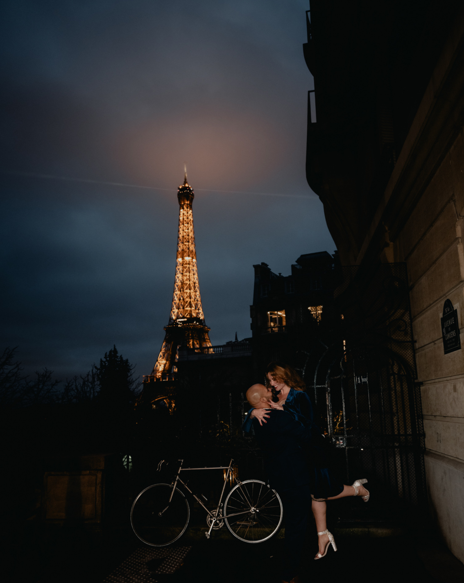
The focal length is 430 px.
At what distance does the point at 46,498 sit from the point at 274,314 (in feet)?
118

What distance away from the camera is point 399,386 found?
22.9 ft

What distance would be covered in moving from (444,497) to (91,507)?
14.2 feet

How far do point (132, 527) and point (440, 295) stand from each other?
4.54m

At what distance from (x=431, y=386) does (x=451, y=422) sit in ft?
2.29

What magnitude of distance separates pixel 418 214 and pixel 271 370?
2923mm

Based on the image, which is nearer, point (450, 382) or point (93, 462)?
point (450, 382)

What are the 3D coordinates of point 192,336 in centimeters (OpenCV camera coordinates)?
(-514, 587, 5641)

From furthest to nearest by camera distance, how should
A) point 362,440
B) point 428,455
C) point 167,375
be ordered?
point 167,375 > point 362,440 > point 428,455

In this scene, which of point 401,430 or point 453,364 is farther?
point 401,430

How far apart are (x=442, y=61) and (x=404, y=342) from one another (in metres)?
3.48

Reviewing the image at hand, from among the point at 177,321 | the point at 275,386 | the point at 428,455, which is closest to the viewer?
the point at 275,386

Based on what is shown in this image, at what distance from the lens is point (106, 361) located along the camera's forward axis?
31259mm

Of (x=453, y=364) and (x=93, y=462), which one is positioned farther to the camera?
(x=93, y=462)

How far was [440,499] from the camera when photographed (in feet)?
15.8

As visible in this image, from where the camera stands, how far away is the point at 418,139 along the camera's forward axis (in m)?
4.88

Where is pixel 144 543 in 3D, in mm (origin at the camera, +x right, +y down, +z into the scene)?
(-1070, 3081, 5241)

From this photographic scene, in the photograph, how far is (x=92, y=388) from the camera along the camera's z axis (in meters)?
12.8

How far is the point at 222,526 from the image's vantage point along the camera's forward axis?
538 centimetres

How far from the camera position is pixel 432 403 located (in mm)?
5212

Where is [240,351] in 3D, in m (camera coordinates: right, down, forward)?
(0.86, 6.32, 45.09)

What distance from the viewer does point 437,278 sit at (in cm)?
487

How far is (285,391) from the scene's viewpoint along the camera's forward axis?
4.37m
